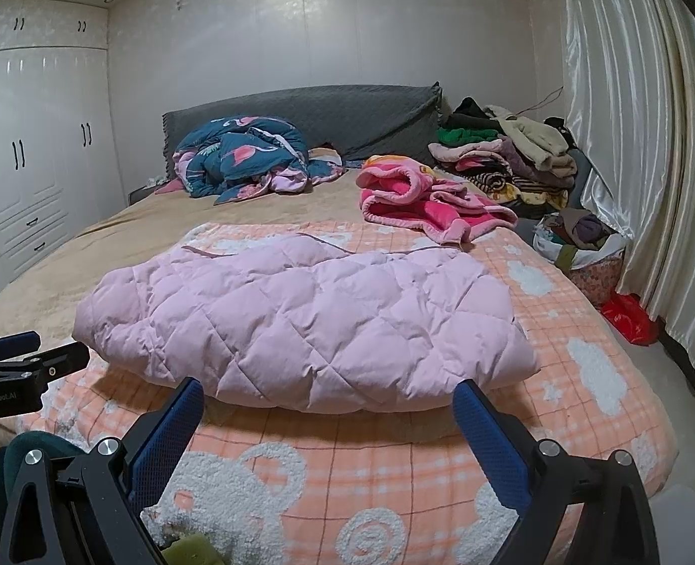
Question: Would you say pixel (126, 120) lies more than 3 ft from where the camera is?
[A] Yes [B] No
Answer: A

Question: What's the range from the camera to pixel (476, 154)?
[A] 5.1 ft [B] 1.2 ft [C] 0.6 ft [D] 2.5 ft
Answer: A

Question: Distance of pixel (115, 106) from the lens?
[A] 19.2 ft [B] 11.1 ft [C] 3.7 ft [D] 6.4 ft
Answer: D

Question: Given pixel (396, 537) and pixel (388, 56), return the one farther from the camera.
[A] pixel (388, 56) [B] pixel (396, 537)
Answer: A

